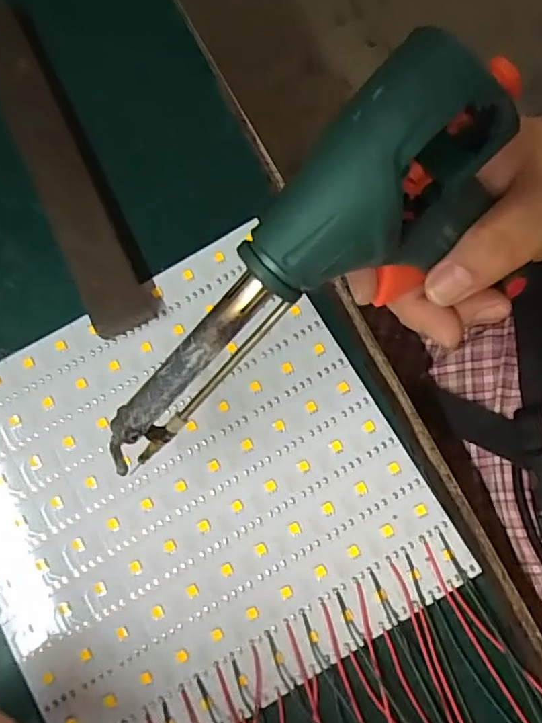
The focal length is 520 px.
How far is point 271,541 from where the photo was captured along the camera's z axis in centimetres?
25.4

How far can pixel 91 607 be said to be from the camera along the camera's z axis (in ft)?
0.81

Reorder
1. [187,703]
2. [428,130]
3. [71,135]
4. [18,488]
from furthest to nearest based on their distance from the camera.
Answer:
[71,135]
[18,488]
[187,703]
[428,130]

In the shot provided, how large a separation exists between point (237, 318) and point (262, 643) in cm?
16.3

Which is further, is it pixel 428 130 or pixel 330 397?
pixel 330 397

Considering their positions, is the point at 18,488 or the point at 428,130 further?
the point at 18,488

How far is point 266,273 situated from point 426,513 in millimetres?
154

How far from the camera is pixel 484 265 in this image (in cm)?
19.2

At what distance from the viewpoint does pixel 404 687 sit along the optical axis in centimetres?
23.9

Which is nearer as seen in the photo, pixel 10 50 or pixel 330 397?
pixel 330 397

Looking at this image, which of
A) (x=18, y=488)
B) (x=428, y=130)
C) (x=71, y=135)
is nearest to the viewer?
(x=428, y=130)

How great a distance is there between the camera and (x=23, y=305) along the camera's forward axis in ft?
0.92

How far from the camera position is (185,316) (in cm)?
28.0

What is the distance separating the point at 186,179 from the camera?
301 mm

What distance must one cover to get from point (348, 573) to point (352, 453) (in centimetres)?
5.9

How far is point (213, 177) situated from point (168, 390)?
15.7 cm

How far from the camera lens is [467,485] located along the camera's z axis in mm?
348

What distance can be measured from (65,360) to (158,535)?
10.4 centimetres

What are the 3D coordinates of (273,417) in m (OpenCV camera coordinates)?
(0.001, 0.029, 0.266)

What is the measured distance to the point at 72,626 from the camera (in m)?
0.24

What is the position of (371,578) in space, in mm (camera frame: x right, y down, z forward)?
(49, 106, 248)

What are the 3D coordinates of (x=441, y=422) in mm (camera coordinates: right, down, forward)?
(120, 44, 364)

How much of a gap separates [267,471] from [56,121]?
0.716ft
